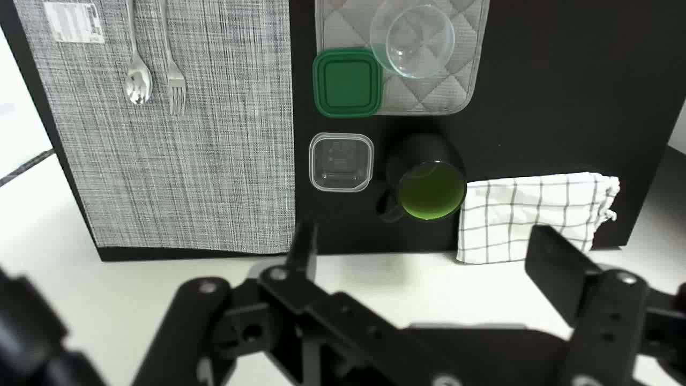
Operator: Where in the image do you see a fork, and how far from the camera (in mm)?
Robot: (176, 86), 526mm
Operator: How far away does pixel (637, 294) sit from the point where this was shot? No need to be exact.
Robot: 106mm.
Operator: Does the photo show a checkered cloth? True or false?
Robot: True.
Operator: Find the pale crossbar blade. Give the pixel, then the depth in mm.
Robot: I can't answer that: there isn't a pale crossbar blade in the photo.
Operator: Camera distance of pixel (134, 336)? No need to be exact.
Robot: 574mm.
